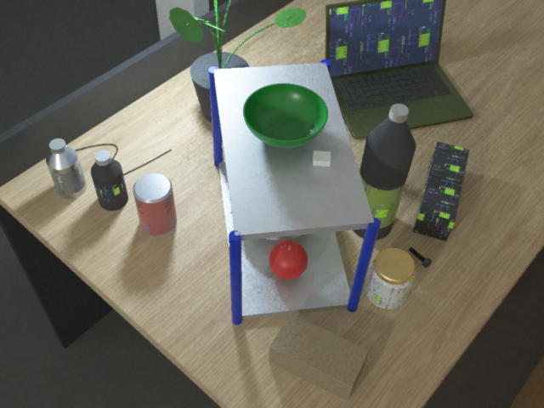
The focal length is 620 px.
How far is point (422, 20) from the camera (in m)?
1.521
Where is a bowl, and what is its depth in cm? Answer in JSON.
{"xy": [285, 115], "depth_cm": 109.1}
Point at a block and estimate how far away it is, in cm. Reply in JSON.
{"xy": [321, 158], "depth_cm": 101.9}
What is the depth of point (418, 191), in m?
1.339
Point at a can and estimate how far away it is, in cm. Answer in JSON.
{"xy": [155, 204], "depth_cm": 116.5}
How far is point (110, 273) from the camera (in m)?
1.186
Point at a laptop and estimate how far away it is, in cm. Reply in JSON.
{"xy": [390, 63], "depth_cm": 156.3}
